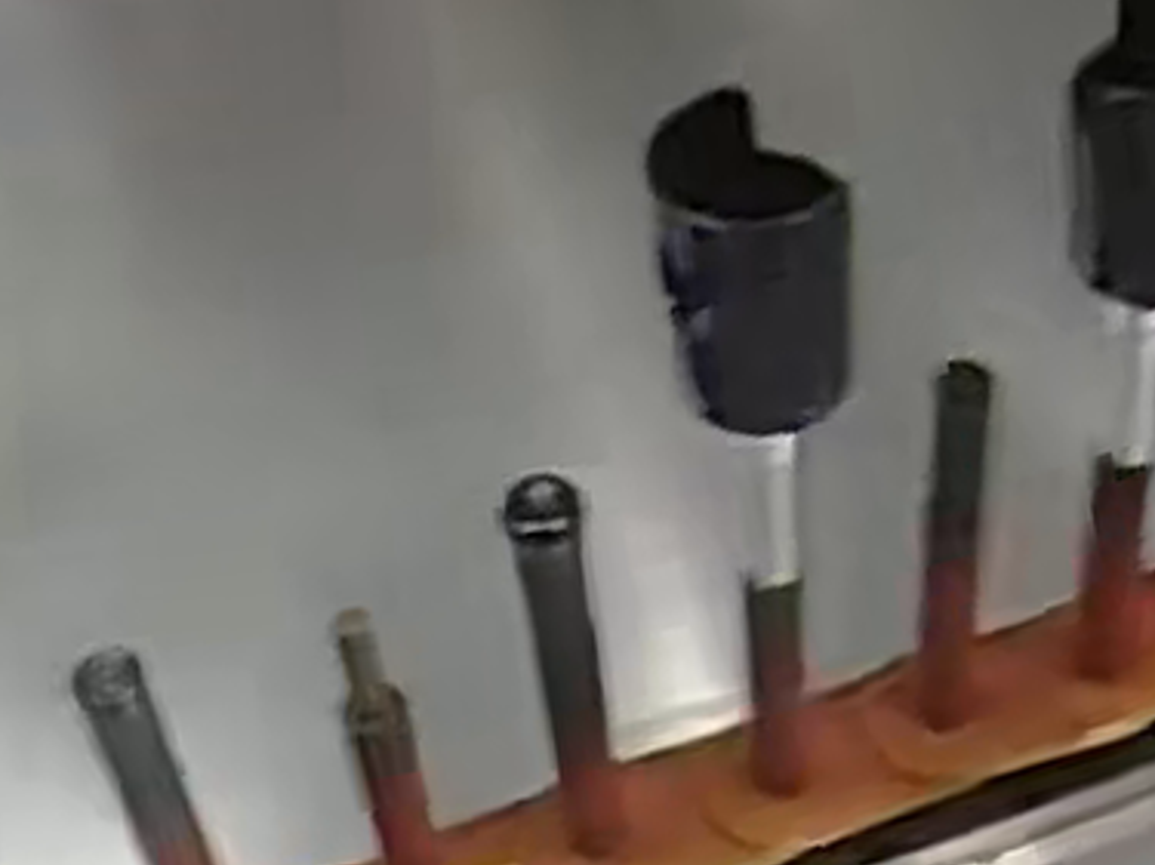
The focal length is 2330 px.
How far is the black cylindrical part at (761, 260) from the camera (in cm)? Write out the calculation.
Edges: (734, 86), (777, 435)
Actual size: about 7.6 cm
Apparent size = sqrt((777 - 734)^2 + (435 - 86)^2) = 352 px
Distance from the camera = focal length * actual size / apparent size = 2330 * 7.6 / 352 = 50.3 cm
